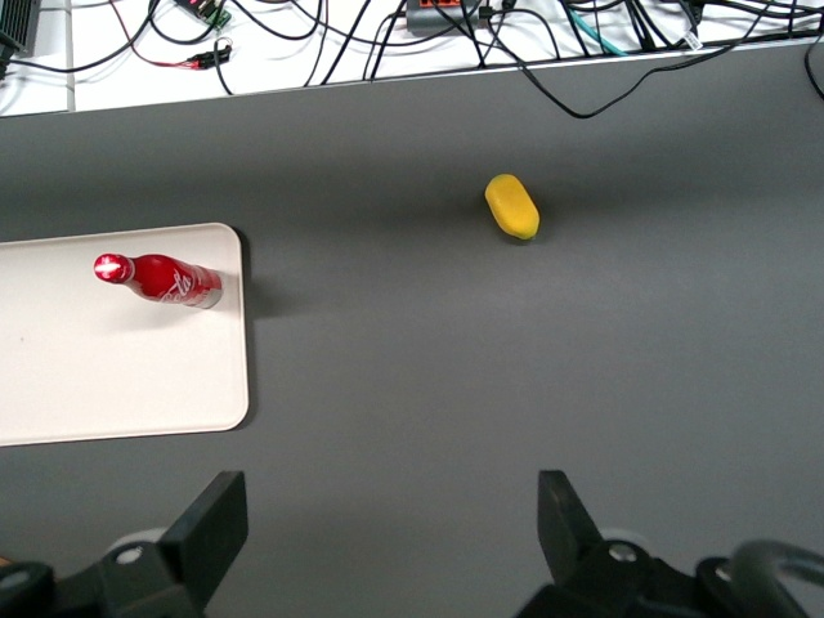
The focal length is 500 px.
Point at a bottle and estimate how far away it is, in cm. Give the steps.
Location: (156, 277)
Edges: (155, 300), (161, 255)
Size in pixels = sqrt((161 - 155)**2 + (300 - 255)**2) = 45 px
Real size ~ 4.8 cm
Distance = focal length * real size / size in pixels = 500 * 4.8 / 45 = 53.3 cm
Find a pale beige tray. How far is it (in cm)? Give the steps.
Location: (101, 361)
Edges: (112, 234), (126, 435)
Size in pixels = sqrt((126 - 112)**2 + (435 - 234)**2) = 201 px
Real size ~ 26.7 cm
Distance = focal length * real size / size in pixels = 500 * 26.7 / 201 = 66.4 cm
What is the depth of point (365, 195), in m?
0.647
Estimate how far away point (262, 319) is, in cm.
64.2
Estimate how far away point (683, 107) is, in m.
0.636
